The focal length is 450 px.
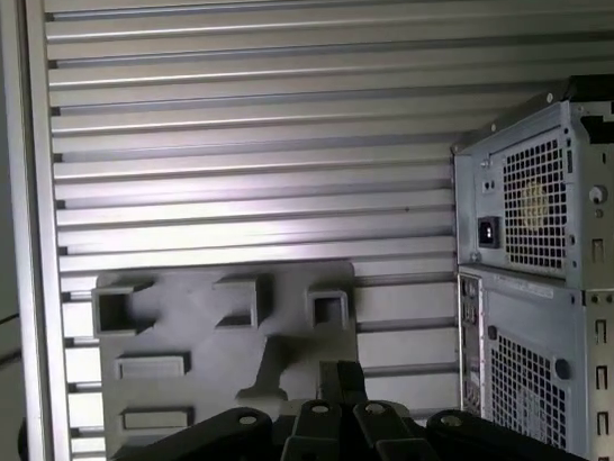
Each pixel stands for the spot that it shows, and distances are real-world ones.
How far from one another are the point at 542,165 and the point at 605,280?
82 millimetres

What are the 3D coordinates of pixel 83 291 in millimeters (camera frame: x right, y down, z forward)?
(-193, 53, 379)

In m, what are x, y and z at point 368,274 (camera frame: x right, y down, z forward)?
(0.052, 0.038, 0.377)

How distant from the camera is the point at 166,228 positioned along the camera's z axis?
376mm

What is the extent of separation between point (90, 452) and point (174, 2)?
1.286 feet

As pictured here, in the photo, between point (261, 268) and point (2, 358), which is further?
point (2, 358)

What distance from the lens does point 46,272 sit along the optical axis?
0.376 meters

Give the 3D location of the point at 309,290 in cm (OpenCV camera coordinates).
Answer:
(0.2, 4.8, 35.4)

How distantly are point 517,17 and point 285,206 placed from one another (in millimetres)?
251

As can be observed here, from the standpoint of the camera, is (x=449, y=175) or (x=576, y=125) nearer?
(x=576, y=125)

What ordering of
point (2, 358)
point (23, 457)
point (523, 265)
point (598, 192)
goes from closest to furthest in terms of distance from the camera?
point (598, 192) < point (523, 265) < point (2, 358) < point (23, 457)

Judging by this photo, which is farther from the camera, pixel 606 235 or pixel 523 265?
pixel 523 265

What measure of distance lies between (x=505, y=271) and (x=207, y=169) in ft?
0.804

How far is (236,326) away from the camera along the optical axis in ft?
1.112

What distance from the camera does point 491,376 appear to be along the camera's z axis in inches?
12.07

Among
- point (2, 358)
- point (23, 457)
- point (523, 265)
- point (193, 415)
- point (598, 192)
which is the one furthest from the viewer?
point (23, 457)

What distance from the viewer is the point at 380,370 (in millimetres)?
378

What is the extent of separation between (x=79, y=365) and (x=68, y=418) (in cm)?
4.7

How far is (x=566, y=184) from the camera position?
21.8cm

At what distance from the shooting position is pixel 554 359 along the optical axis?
23.2 centimetres

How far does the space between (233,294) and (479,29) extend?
0.302 m

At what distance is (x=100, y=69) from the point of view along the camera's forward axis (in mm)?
376

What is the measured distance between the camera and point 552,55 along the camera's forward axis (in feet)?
1.233
